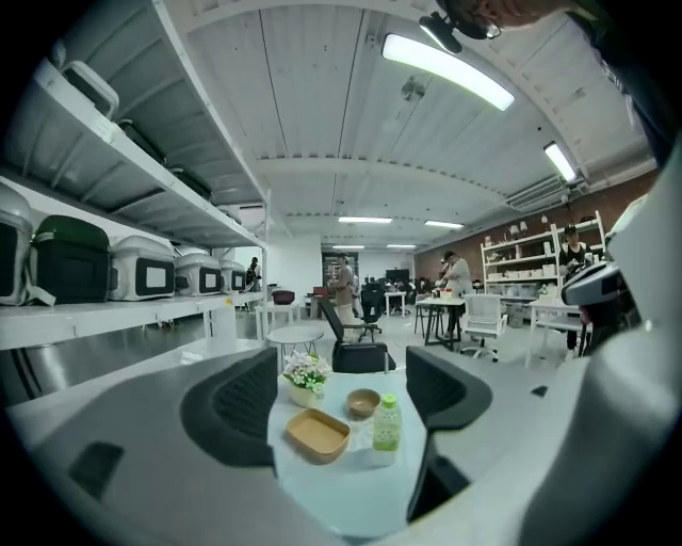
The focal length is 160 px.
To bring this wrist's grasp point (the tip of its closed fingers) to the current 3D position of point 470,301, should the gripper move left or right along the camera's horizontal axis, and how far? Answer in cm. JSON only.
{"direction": "right", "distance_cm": 160.7}

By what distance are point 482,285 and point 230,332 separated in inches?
221.10

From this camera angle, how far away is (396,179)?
2309 millimetres

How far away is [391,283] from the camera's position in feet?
16.24

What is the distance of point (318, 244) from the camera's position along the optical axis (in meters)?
5.10

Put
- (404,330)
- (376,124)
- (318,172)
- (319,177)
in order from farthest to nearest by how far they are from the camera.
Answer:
(404,330), (319,177), (318,172), (376,124)

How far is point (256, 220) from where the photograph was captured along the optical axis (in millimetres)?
3927

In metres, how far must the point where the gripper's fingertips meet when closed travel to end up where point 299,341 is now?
1.14

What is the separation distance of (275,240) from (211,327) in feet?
13.11

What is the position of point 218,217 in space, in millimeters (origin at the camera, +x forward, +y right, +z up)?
(635, -580, 255)

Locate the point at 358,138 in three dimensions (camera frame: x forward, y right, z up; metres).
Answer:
(1.670, 0.224, 1.668)

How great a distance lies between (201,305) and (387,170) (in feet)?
8.62

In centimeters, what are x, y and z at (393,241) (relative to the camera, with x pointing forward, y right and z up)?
(509.9, 175.1, 96.1)

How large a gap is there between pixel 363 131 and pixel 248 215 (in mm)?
3614

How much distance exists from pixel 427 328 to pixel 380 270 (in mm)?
3081

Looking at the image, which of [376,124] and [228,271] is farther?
[376,124]

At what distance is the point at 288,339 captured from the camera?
1137 mm

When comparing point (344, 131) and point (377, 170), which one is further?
point (377, 170)

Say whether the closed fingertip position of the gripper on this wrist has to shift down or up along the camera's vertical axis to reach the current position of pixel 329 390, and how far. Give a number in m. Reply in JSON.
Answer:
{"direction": "down", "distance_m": 0.429}

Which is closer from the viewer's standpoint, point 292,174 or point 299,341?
point 299,341

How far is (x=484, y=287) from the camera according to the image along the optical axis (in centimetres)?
356.0

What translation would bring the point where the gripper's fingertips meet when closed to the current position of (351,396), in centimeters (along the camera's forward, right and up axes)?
(36.1, 2.8, -38.3)

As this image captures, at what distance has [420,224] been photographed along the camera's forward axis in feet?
14.79

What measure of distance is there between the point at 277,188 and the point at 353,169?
1.50 m

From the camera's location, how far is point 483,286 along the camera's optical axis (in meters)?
3.64

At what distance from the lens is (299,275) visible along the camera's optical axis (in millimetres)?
4912

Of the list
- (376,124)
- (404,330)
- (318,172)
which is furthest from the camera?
(404,330)
